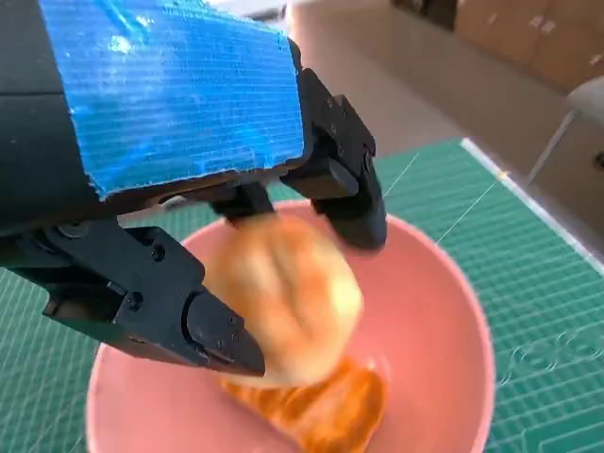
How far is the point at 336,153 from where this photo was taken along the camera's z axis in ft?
0.377

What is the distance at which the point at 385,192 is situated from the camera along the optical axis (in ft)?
1.297

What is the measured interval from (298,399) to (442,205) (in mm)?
248

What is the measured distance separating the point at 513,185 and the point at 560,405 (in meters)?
0.222

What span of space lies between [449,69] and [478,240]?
7.055 ft

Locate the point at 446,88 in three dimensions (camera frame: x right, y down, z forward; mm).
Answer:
(788, -759, 1984)

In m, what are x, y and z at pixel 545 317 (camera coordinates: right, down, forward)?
(0.180, 0.066, 0.271)

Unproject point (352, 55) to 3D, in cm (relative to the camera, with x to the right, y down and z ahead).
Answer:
(34.4, -115.7, 245.3)

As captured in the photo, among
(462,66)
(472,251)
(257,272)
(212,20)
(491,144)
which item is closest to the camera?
(212,20)

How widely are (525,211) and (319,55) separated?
248.3 centimetres

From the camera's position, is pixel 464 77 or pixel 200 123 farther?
pixel 464 77

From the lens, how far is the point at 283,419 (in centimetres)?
20.6

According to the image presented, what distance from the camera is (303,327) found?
5.10 inches

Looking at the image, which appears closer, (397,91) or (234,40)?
(234,40)

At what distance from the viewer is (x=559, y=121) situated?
1.640m

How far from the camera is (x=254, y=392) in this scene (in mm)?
218

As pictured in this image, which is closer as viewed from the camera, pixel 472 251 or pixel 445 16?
pixel 472 251

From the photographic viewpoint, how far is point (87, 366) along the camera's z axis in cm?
29.7

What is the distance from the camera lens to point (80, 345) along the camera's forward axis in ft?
1.022

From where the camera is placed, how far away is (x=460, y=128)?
5.622ft

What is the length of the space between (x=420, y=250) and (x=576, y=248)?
0.181 metres

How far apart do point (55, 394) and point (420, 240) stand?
0.968ft

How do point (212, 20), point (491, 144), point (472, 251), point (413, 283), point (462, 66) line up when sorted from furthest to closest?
point (462, 66), point (491, 144), point (472, 251), point (413, 283), point (212, 20)
